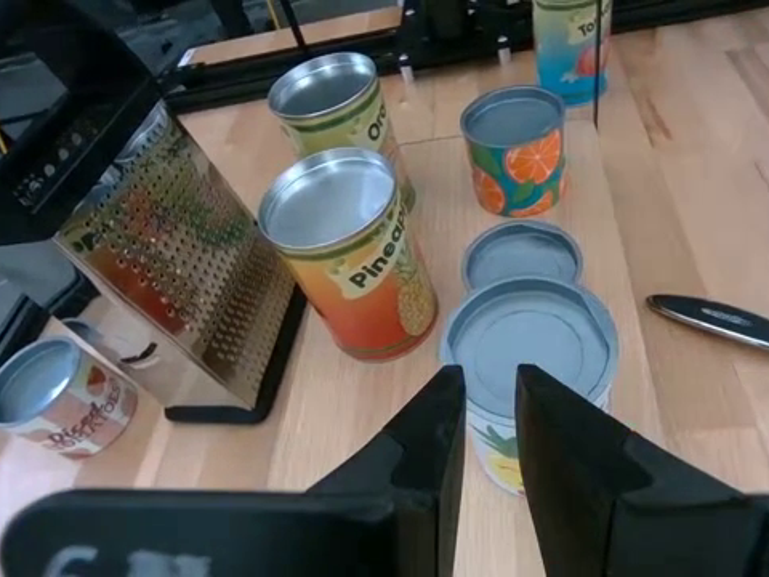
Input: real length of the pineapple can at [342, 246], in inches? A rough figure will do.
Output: 5 inches.
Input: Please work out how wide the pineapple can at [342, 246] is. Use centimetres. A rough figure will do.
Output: 6 centimetres.
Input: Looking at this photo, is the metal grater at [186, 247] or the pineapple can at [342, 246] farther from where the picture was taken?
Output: The metal grater.
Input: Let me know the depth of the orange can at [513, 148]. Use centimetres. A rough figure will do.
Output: 30 centimetres.
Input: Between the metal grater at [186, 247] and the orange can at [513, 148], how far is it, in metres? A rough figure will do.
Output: 0.20 metres.
